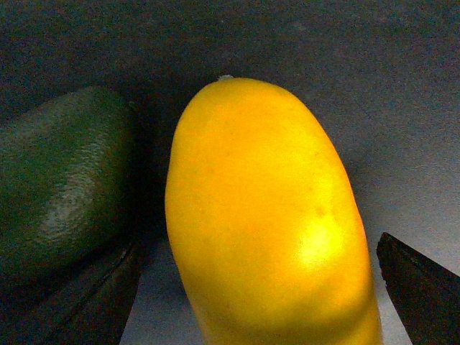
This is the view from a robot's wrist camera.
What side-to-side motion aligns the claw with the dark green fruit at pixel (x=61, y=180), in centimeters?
5.9 centimeters to the left
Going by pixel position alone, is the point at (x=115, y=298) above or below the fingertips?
below
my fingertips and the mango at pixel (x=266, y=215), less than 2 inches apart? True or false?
true
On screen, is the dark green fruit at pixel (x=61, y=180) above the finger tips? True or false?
true
